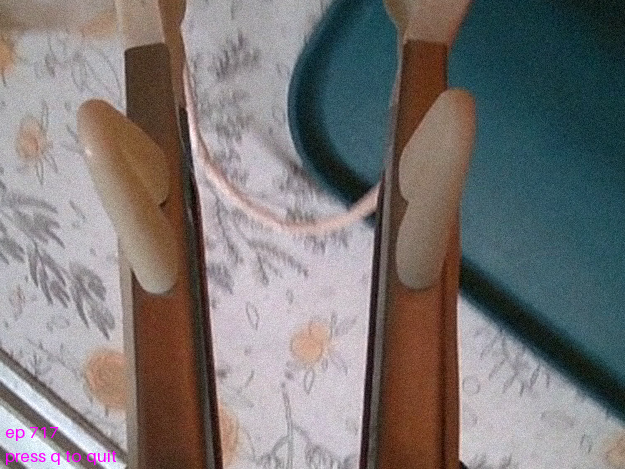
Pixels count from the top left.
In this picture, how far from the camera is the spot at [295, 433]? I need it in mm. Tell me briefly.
I'd say 254 millimeters.
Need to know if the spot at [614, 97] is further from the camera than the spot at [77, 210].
No.
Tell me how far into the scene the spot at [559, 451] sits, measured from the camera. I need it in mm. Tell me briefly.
That's 229 millimeters.
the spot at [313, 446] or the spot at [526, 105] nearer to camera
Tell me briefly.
the spot at [526, 105]
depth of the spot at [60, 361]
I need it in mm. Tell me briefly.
Roughly 275 millimeters from the viewpoint.
